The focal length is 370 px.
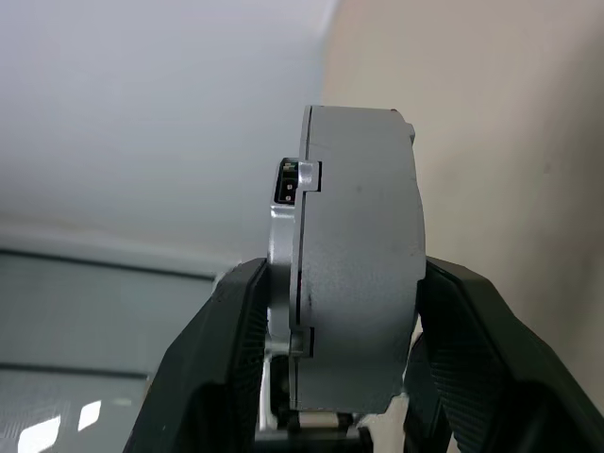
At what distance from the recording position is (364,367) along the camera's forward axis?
0.287 feet

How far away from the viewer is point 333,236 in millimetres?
85

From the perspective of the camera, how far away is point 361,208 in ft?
0.290

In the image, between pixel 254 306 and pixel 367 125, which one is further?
pixel 367 125

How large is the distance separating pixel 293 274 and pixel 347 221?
0.018 metres

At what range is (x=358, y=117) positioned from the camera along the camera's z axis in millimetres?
112

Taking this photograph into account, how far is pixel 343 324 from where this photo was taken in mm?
84

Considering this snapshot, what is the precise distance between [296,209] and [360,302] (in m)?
0.026

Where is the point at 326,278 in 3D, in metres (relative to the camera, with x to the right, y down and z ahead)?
(0.006, 0.012, 0.083)

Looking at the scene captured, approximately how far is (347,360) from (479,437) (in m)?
0.030

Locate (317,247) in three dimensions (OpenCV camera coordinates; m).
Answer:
(0.005, 0.005, 0.084)

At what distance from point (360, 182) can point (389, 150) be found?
16mm

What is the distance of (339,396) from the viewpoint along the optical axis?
9.4 cm

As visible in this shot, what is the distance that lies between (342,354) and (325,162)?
0.047m

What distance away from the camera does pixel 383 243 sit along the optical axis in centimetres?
8.5

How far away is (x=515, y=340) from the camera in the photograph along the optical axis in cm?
6.4

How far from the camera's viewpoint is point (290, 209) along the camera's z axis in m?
0.093

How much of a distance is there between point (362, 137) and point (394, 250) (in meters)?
0.037

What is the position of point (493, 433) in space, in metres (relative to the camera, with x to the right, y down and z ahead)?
(0.034, 0.037, 0.065)

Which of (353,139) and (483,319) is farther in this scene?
(353,139)
